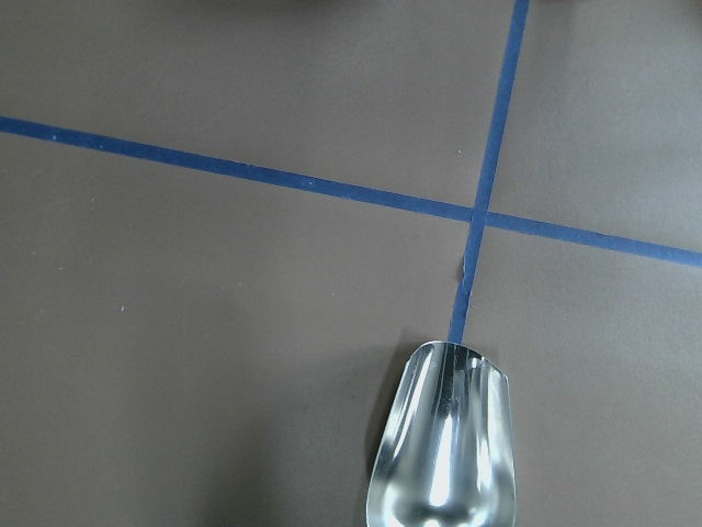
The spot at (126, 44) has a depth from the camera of 33.2 cm.
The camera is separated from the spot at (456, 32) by 34.7 cm.
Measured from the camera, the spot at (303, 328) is 34.7 cm away.
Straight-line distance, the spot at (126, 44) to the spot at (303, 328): 22.1 cm.
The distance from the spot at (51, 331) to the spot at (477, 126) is 31.8 cm.
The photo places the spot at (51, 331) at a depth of 33.5 cm.
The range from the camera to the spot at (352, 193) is 34.6 cm.
